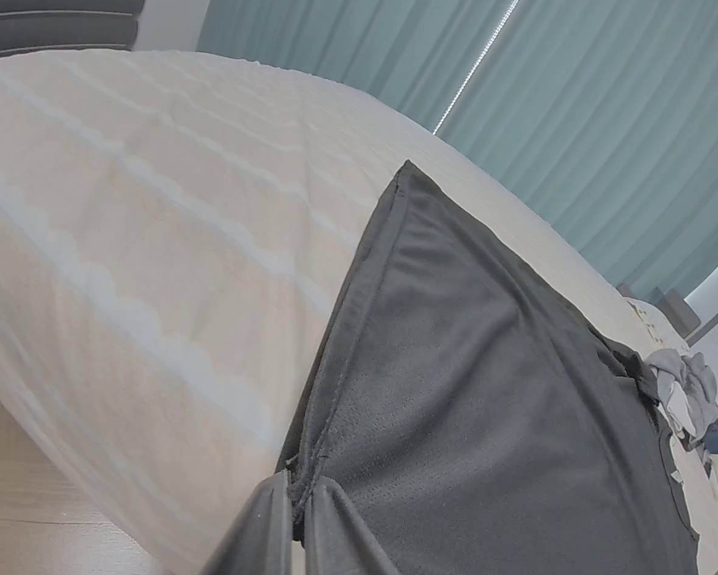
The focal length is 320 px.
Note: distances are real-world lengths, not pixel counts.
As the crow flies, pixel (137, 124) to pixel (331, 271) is 20cm.
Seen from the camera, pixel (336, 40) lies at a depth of 151cm.
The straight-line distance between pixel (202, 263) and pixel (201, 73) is 41cm.
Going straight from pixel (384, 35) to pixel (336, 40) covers 27cm.
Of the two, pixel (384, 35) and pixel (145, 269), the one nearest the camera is pixel (145, 269).
